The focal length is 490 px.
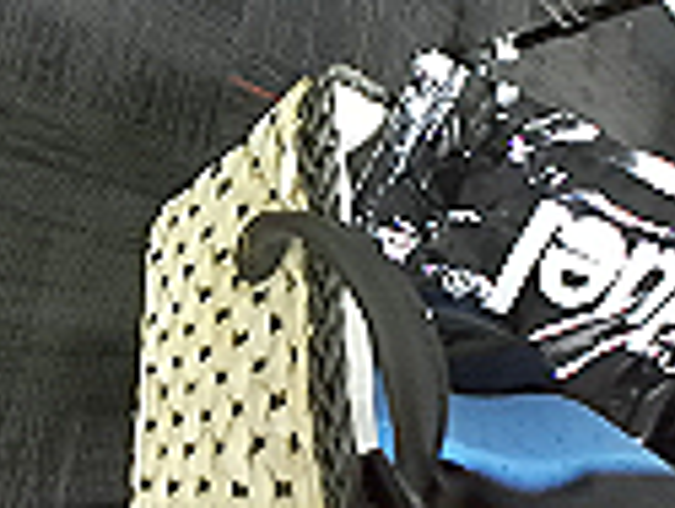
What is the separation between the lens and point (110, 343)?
20.45 inches

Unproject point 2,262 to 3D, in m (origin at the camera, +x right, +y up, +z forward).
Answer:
(-0.331, -0.008, 0.456)

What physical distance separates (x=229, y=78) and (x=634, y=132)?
1.240 m

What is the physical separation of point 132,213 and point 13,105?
0.155 metres

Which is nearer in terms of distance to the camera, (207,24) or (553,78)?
(207,24)

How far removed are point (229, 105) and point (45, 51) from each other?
0.214 meters

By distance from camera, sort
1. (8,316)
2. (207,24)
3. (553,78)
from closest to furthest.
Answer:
(8,316)
(207,24)
(553,78)

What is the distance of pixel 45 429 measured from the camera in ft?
1.563

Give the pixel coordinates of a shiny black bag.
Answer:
(585, 256)

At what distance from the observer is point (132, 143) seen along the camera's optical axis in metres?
0.541

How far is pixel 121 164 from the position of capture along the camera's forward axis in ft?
1.746

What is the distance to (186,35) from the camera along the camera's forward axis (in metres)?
0.592

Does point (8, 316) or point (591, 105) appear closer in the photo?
point (8, 316)

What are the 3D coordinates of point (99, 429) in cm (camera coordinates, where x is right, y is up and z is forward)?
(-26.1, -19.3, 51.0)

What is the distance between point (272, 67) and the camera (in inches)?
26.59

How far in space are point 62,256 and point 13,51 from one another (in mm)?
211

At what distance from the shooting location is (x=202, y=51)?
0.606 meters

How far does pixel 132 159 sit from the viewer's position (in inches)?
21.25
